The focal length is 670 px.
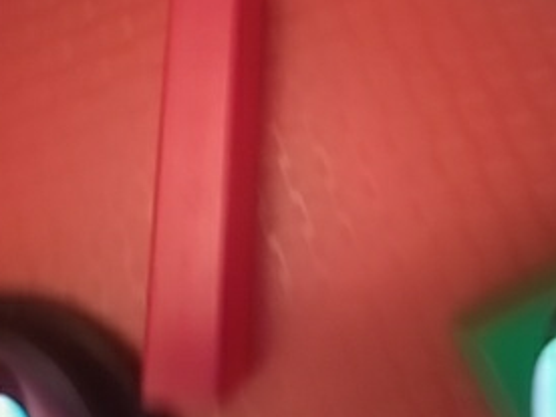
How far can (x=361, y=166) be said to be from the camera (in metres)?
0.153

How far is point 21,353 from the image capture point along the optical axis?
5.26 inches

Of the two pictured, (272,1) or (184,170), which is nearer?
(184,170)

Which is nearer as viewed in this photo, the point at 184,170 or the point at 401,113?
the point at 184,170

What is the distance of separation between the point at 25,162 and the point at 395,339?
0.097 m

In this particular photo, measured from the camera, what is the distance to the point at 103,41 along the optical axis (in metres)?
0.163

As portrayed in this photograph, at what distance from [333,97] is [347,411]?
71 mm

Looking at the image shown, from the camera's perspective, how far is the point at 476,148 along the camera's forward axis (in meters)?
0.151

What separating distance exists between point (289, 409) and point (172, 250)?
0.048 m

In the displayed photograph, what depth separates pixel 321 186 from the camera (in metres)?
0.154

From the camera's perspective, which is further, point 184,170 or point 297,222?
point 297,222

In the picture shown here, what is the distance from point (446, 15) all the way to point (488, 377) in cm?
8.3

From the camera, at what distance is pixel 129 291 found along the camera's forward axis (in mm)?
156

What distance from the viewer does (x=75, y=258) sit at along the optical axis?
15.8 centimetres

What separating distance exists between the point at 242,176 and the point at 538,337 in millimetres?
65

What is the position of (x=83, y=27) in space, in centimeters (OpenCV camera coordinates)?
(-4.9, -4.5, 16.4)

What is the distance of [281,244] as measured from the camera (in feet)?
0.504

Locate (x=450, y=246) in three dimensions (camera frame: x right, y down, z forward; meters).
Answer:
(0.038, 0.009, 0.149)

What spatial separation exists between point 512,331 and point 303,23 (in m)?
0.085

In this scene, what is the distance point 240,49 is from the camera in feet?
0.445

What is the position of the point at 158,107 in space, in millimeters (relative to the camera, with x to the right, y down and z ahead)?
(-29, -24, 160)
